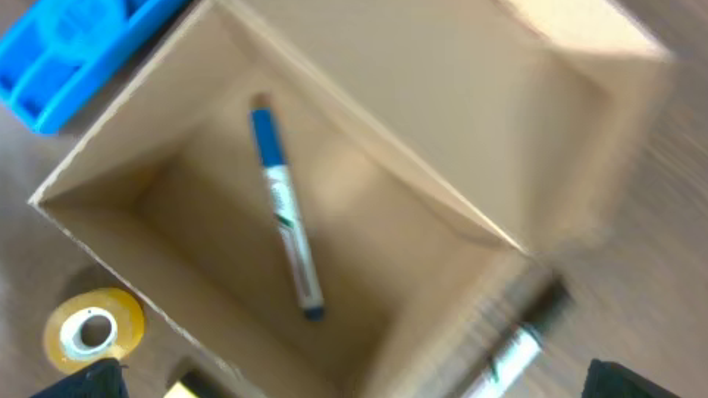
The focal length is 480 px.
Prompt: Could you estimate how far pixel (284,341) is from the camera?
Response: About 12.4 inches from the camera.

Prompt: Could you estimate how far pixel (80,116) is from the camera?
Response: About 12.6 inches from the camera.

Prompt: Could you estimate how far pixel (351,276) is from the camera?
Response: About 12.6 inches from the camera.

Prompt: Could you estimate how far pixel (199,134) is from the camera?
Response: About 12.6 inches from the camera.

Prompt: Could you estimate how far pixel (483,131) is from the camera?
Response: About 9.4 inches from the camera.

